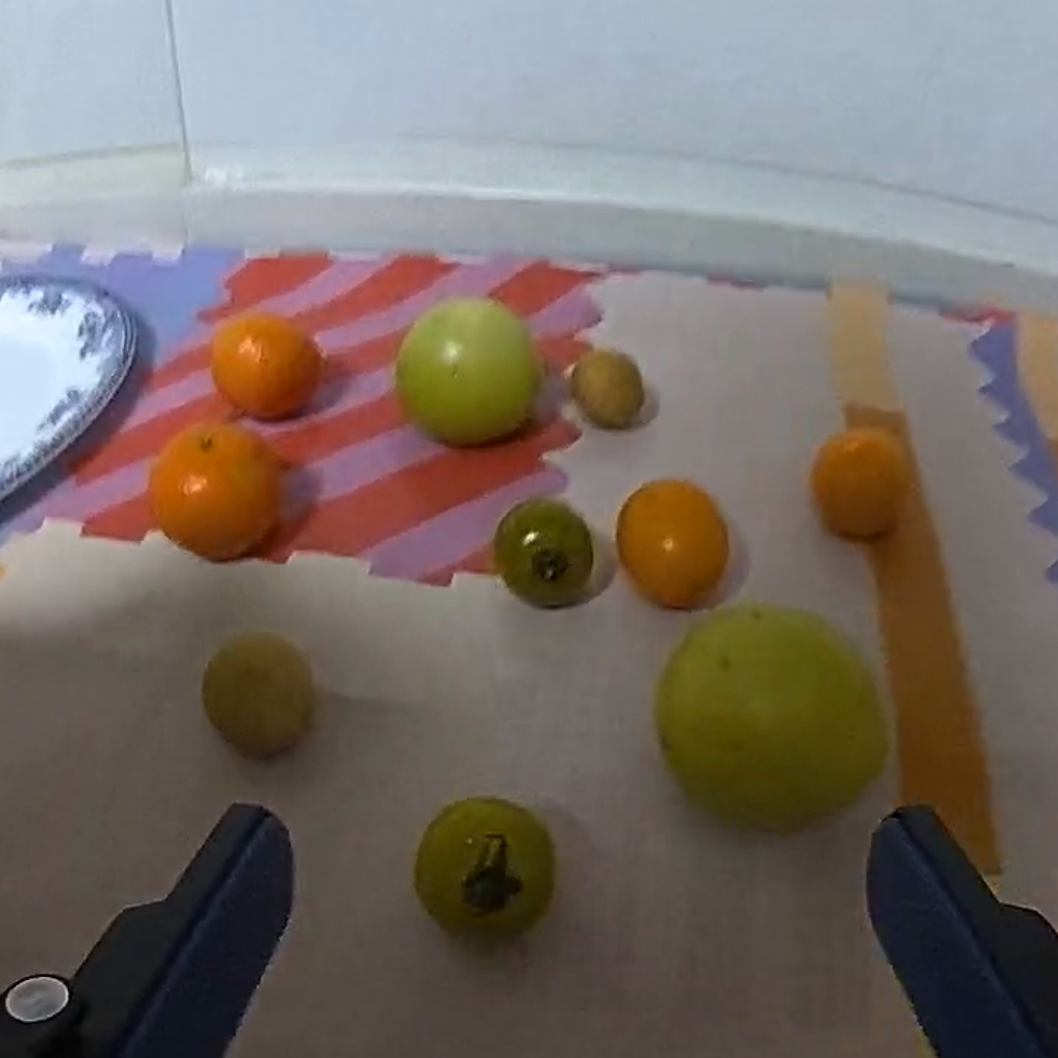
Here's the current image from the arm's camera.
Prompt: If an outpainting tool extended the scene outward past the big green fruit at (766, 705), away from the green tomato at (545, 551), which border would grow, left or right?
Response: Right

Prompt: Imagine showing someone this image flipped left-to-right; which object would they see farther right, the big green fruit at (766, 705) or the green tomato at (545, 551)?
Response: The green tomato

